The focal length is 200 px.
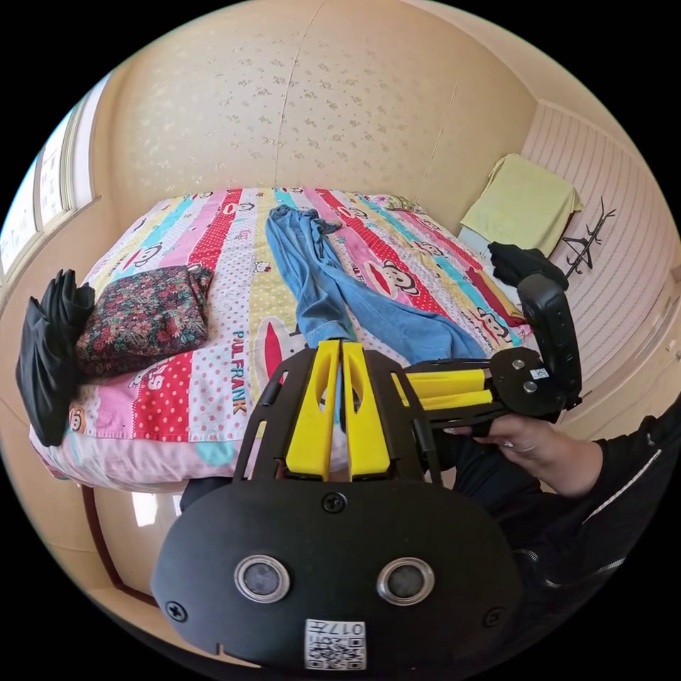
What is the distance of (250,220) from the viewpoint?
2.136ft

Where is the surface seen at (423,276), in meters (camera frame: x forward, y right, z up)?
(0.632, 0.279, 0.245)

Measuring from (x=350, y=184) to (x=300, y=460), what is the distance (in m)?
1.71

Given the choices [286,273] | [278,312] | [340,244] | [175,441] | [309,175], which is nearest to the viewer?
[175,441]

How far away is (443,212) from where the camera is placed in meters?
1.57

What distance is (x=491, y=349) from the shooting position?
0.46 meters

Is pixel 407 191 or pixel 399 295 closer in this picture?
pixel 399 295

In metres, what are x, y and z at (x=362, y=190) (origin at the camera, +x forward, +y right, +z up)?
(1.268, 0.160, 1.216)

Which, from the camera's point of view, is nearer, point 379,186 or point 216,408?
point 216,408

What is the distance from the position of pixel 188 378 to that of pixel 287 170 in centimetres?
145.2

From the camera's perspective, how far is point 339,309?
413 mm

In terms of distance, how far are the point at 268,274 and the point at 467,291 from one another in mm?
692

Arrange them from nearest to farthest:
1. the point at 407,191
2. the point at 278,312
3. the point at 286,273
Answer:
the point at 278,312
the point at 286,273
the point at 407,191

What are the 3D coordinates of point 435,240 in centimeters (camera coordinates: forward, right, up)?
(96.4, 52.9, 60.1)

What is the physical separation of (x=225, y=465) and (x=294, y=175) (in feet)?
5.19

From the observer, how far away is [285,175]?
102.8 centimetres

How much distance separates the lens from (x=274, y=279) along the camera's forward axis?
0.44 meters

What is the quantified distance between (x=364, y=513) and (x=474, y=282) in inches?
37.32

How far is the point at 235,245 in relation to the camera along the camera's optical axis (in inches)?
20.08

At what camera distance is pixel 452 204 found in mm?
1511

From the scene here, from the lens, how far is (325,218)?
829 mm

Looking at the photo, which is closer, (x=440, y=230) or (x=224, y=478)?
(x=224, y=478)

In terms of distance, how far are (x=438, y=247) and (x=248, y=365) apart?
1035 mm
